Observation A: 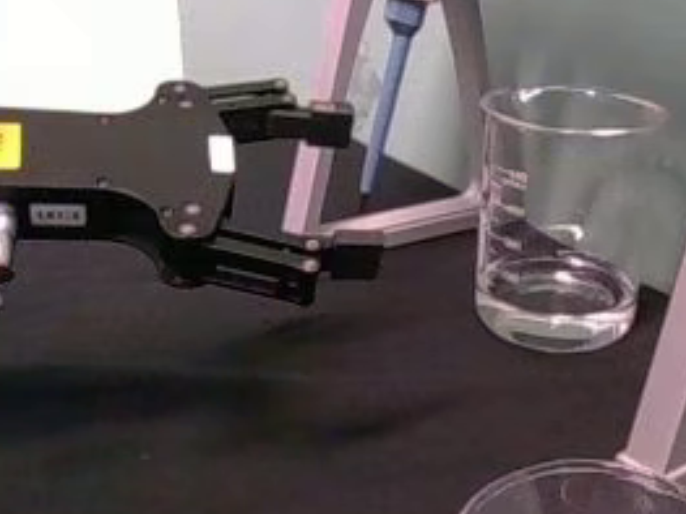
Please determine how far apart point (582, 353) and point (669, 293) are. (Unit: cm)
Close to 10.2 centimeters.

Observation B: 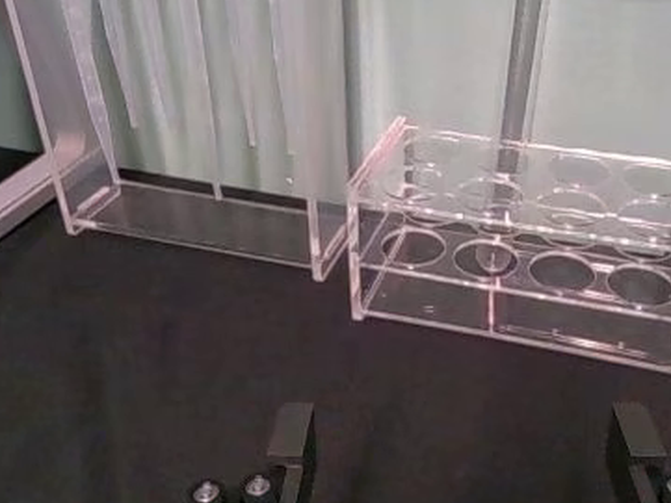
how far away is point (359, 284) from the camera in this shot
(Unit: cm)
34.3 centimeters.

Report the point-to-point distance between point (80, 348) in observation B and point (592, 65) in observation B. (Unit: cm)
About 26.9 centimeters, straight-line.

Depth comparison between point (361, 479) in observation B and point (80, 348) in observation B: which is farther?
Point (80, 348) in observation B is deeper.

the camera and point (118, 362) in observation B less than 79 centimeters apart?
yes

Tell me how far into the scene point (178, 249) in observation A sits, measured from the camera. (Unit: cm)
Approximately 35.7 centimeters.

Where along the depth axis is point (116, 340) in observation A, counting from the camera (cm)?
Point (116, 340) in observation A sits about 51.5 centimeters away.

